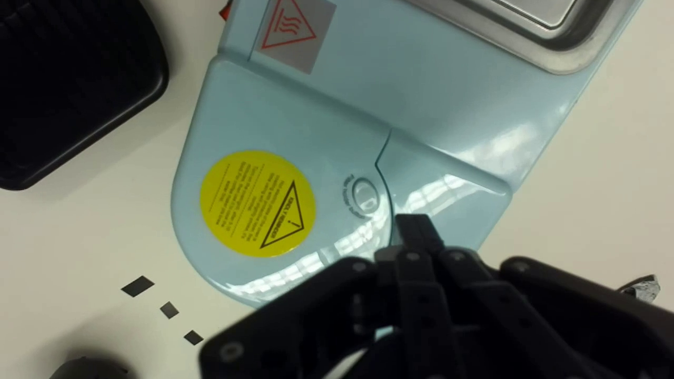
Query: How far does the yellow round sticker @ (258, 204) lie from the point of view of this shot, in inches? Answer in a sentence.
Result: The distance between the lens and the yellow round sticker @ (258, 204) is 8.3 in.
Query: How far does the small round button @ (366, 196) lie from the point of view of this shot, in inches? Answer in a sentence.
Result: The distance between the lens and the small round button @ (366, 196) is 8.2 in.
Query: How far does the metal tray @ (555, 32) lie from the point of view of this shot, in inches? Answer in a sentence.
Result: The distance between the lens and the metal tray @ (555, 32) is 7.6 in.
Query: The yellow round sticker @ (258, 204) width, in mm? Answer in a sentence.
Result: The yellow round sticker @ (258, 204) measures 64 mm across.
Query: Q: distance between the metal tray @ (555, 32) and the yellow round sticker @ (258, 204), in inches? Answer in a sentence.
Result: Measured point to point, the metal tray @ (555, 32) and the yellow round sticker @ (258, 204) are 6.9 in apart.
